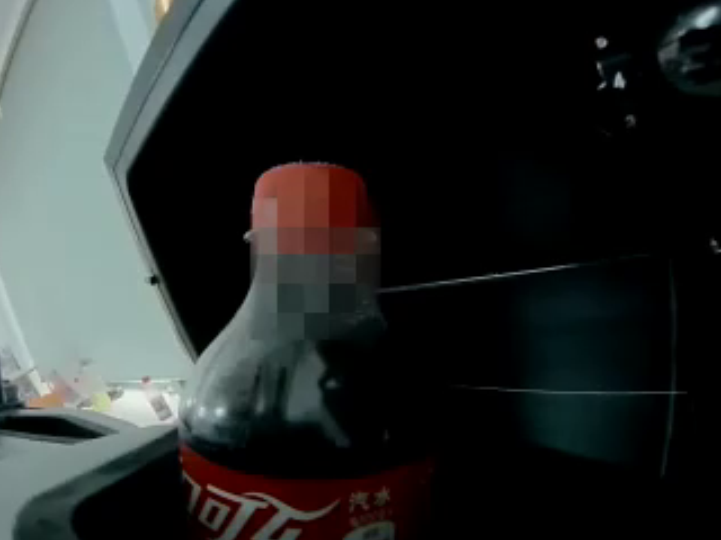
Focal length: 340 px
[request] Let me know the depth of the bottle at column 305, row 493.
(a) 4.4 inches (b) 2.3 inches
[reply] b
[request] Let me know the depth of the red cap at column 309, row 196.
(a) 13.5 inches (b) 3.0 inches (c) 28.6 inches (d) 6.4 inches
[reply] b
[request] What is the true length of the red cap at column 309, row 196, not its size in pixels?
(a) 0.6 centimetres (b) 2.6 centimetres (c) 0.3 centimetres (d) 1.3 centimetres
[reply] b
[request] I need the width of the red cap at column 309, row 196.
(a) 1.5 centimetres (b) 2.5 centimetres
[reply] a
